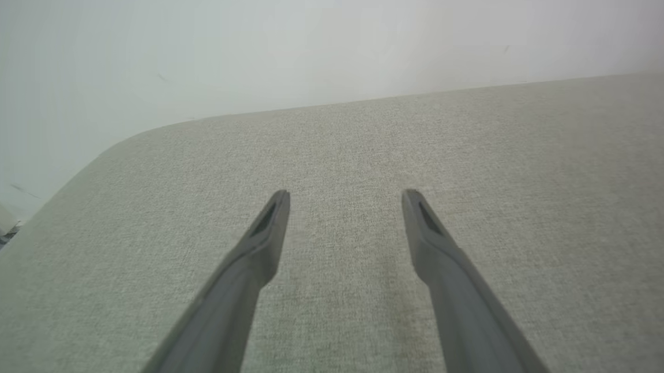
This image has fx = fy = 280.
Prompt: For this image, is pixel x=583, y=227 less than 8 cm away from the camera?
Response: no

Prompt: Does pixel x=193, y=155 or pixel x=604, y=143 sit farther from the camera?
Response: pixel x=193, y=155

Prompt: i need the depth for pixel x=522, y=88
Response: ~32.1 cm

Prompt: From where this photo was taken, how far away is pixel x=571, y=217?
Response: ~16.1 cm

